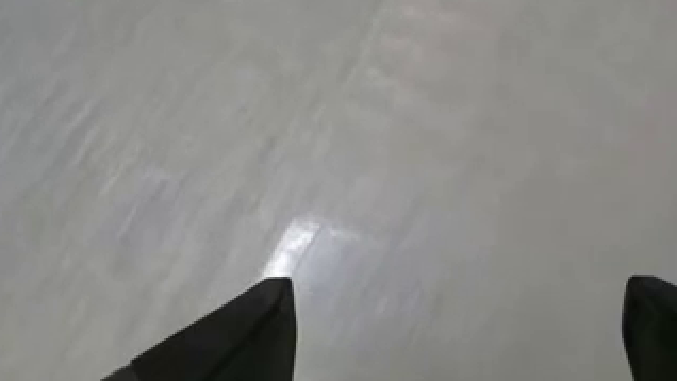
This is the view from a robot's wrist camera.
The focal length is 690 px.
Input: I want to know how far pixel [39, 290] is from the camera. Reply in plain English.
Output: Maybe 24.5 cm.
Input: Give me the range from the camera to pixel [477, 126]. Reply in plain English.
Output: Maybe 25.1 cm.
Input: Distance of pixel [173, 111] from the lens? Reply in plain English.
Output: Around 26.0 cm.
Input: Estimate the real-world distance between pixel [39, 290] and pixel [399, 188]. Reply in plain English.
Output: The distance is about 12.9 cm.
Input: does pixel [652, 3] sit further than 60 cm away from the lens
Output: No
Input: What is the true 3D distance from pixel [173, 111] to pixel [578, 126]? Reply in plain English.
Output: About 15.0 cm apart.
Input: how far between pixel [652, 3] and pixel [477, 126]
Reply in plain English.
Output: That's roughly 8.8 cm.
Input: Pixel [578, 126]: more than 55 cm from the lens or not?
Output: No
